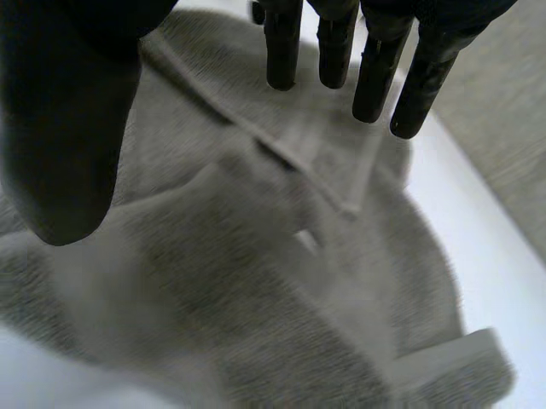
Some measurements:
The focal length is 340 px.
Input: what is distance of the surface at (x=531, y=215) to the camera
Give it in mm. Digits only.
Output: 618
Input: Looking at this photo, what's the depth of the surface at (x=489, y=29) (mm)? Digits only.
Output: 688
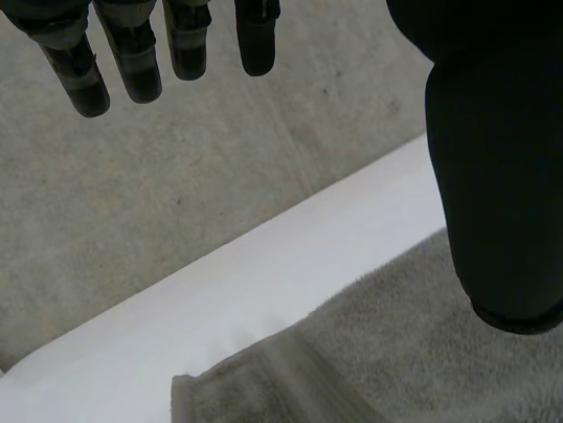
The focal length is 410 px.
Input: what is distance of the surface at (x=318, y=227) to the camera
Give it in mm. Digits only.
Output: 577
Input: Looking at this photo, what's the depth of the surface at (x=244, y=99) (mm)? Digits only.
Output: 674
